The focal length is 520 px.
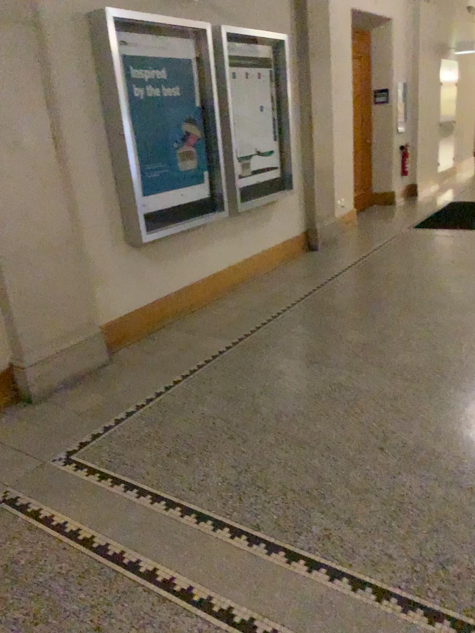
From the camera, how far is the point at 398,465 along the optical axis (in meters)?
2.27

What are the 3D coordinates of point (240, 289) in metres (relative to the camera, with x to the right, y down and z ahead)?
(0.03, -0.19, 4.91)

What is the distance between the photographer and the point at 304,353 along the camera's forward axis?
342cm

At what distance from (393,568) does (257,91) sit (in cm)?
435

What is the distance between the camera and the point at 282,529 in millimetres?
1974

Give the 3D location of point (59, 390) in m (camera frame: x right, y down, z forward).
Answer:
(-1.09, 0.50, 3.22)

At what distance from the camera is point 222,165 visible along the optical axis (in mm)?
4500

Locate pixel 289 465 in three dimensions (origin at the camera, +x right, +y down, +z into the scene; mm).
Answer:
(238, 696, 2346)

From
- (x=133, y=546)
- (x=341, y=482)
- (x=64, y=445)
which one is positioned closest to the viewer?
(x=133, y=546)

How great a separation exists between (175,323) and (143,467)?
1862 mm

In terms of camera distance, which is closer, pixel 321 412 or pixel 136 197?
pixel 321 412

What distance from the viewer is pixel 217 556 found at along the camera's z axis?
73.9 inches

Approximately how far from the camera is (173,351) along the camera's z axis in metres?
3.66

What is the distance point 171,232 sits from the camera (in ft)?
13.4

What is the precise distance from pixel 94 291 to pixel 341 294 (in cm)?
207

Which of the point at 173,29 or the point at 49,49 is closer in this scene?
the point at 49,49

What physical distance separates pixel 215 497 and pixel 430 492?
2.85 ft

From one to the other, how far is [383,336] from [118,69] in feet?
8.15

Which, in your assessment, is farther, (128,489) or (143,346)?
(143,346)

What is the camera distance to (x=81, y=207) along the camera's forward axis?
3.41 m

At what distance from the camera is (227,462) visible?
94.6 inches

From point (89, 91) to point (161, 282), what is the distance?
147 cm

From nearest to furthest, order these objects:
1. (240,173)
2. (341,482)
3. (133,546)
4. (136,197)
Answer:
1. (133,546)
2. (341,482)
3. (136,197)
4. (240,173)
